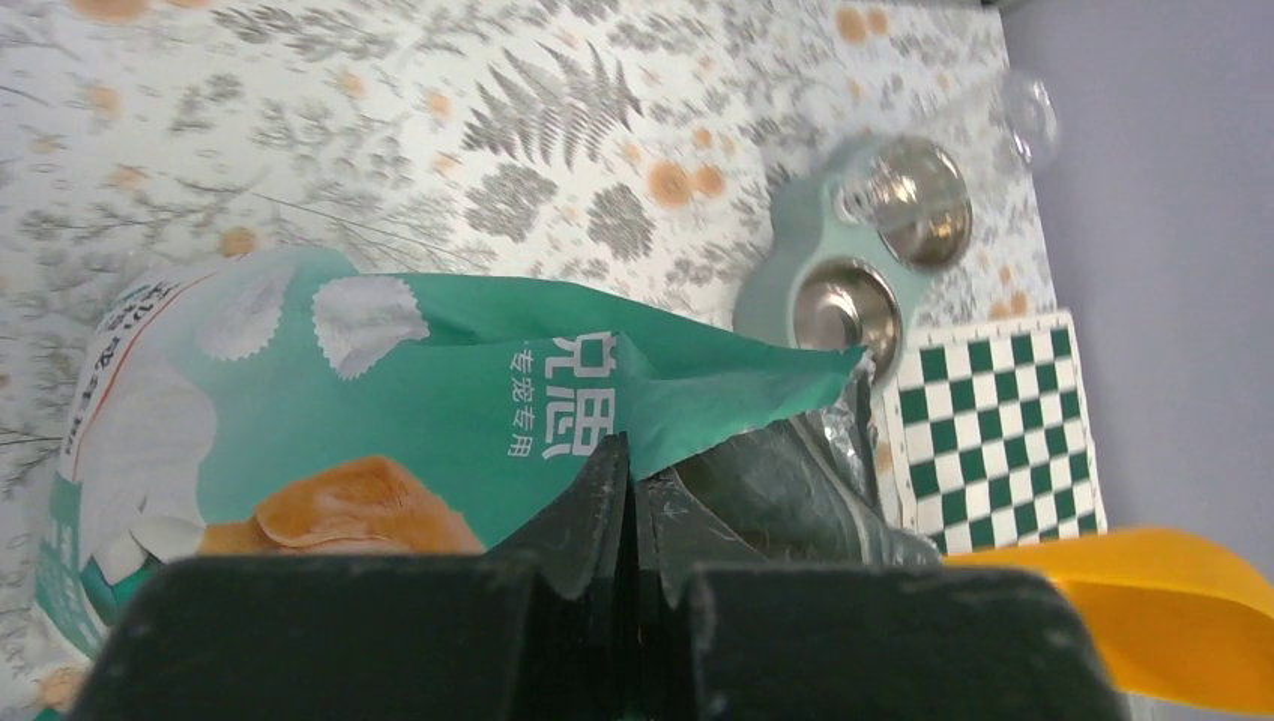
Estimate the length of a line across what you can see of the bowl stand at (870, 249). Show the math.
True span ≈ 16.6 cm
Endpoints: (771, 213), (936, 274)
Apparent span = √((936 - 771)² + (274 - 213)²) = 176 px
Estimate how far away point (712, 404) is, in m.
0.147
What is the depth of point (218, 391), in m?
0.207
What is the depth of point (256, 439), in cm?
19.9
